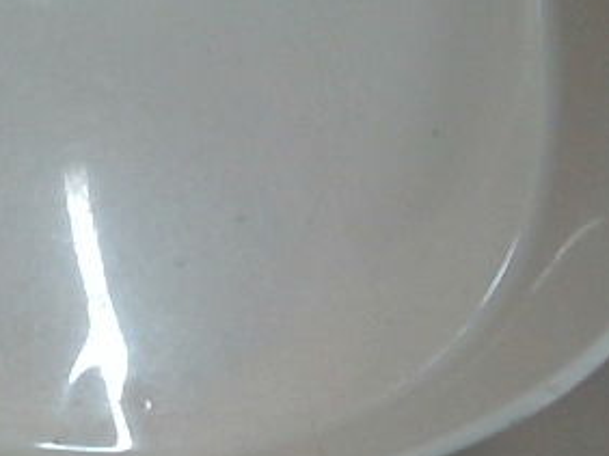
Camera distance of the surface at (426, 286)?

194 millimeters.

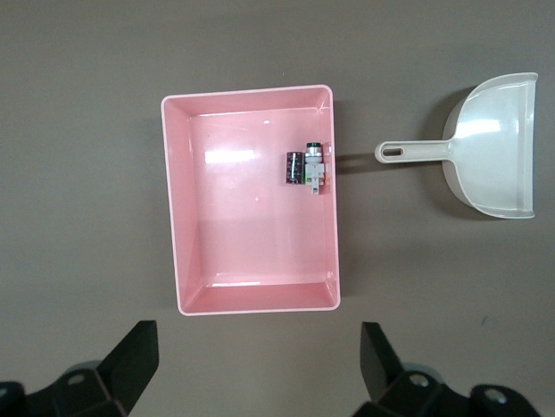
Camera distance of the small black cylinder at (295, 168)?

564 millimeters.

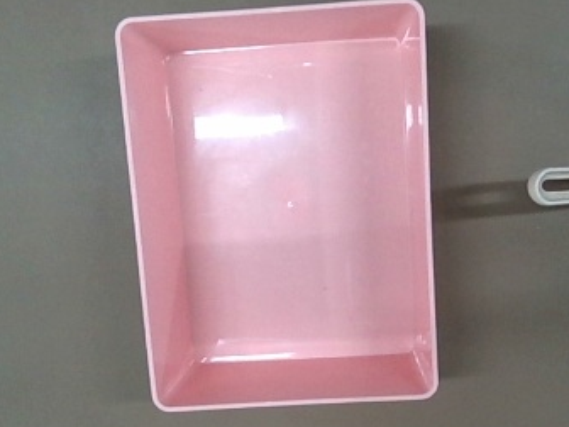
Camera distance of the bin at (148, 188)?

572 millimeters.

